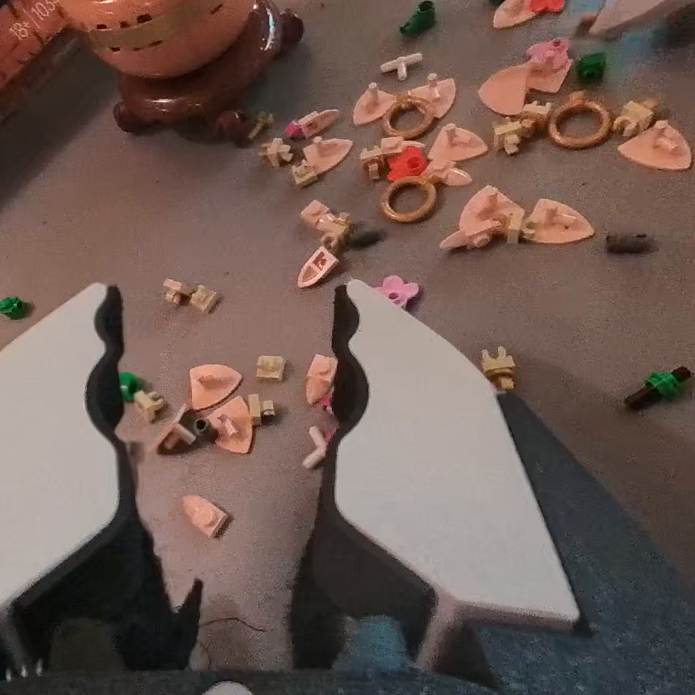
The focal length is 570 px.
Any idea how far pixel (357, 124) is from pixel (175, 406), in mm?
roughly 134 millimetres
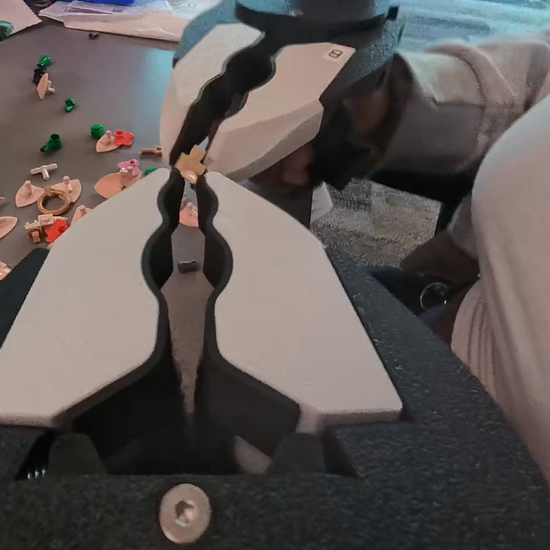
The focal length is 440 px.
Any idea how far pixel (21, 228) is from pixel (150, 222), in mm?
roughly 167 millimetres
